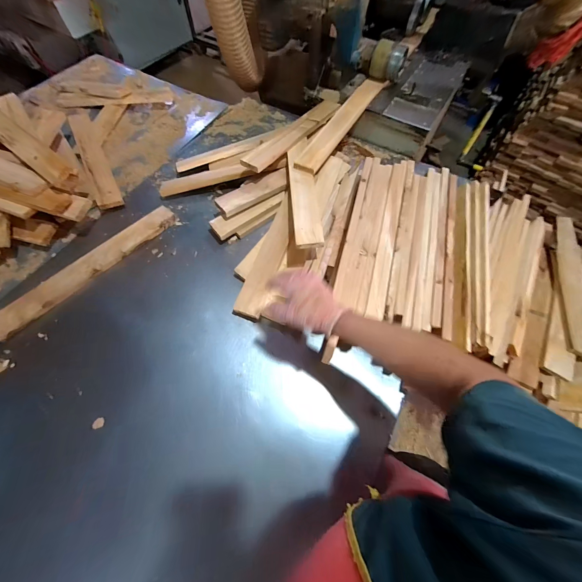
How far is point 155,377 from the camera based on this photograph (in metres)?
0.599

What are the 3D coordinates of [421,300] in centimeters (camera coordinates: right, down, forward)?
(28.4, 2.1, 56.0)

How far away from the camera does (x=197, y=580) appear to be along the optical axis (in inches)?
18.40

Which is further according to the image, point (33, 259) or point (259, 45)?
point (259, 45)

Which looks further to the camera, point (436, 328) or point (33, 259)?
point (33, 259)

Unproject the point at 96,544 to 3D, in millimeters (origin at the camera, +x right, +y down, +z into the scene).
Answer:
(-367, 479, 487)

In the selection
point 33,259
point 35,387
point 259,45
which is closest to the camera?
point 35,387

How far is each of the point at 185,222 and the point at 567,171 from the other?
1980 millimetres

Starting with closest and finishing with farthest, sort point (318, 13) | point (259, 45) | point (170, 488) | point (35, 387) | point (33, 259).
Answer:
point (170, 488), point (35, 387), point (33, 259), point (318, 13), point (259, 45)

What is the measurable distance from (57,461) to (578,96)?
2273 mm

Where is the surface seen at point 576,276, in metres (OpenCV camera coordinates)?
(0.942, -0.046, 0.850)

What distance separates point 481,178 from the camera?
161.6 cm

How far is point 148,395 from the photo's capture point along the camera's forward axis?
0.586 meters

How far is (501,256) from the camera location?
81.5 cm

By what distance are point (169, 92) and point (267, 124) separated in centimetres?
44.0

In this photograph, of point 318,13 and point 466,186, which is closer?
point 466,186

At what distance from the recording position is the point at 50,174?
67.0cm

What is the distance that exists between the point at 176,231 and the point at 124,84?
0.846 m

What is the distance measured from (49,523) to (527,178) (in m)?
2.409

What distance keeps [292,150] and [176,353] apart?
0.701 metres

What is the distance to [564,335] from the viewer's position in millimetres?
758

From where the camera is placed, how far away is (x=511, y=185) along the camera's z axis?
161.5cm

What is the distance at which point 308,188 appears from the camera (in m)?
0.723
